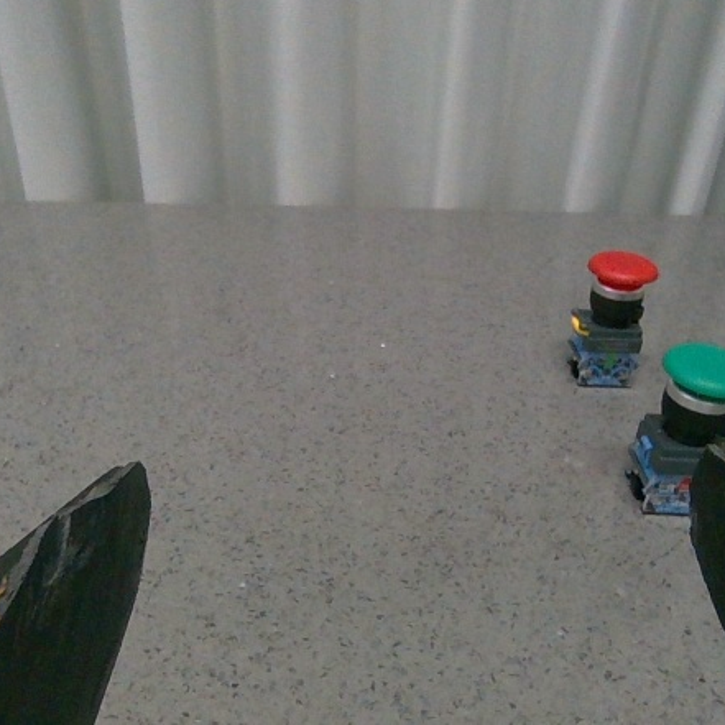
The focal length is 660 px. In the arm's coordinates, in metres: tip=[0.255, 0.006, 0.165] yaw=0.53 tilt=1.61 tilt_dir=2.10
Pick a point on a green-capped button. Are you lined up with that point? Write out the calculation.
Green-capped button: pixel (712, 372)
Going straight down, the gripper lands: below the picture
Gap right in the picture ~ 0.148 m
Gap up in the picture ~ 0.160 m
Picture right, in the arm's axes = (cos(yaw), sin(yaw)) = (cos(0.53), sin(0.53)) = (0.863, 0.506)
Picture up, in the arm's axes = (-sin(yaw), cos(yaw)) = (-0.506, 0.863)
Move = gap right * picture right + gap up * picture up = 0.148 * (0.863, 0.506) + 0.160 * (-0.506, 0.863) = (0.047, 0.213) m
New position = tip + move = (0.255, 0.006) + (0.047, 0.213) = (0.302, 0.219) m
Length of the move = sqrt(0.047**2 + 0.213**2) = 0.218 m
Lined up (within 0.02 m)? 0.218 >= 0.02, so no
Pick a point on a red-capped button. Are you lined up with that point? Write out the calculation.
Red-capped button: pixel (623, 272)
Going straight down, the gripper lands: below the picture
Gap right in the picture ~ 0.144 m
Gap up in the picture ~ 0.255 m
Picture right, in the arm's axes = (cos(yaw), sin(yaw)) = (cos(0.53), sin(0.53)) = (0.863, 0.506)
Picture up, in the arm's axes = (-sin(yaw), cos(yaw)) = (-0.506, 0.863)
Move = gap right * picture right + gap up * picture up = 0.144 * (0.863, 0.506) + 0.255 * (-0.506, 0.863) = (-0.005, 0.293) m
New position = tip + move = (0.255, 0.006) + (-0.005, 0.293) = (0.250, 0.299) m
Length of the move = sqrt((-0.005)**2 + 0.293**2) = 0.293 m
Lined up (within 0.02 m)? 0.293 >= 0.02, so no
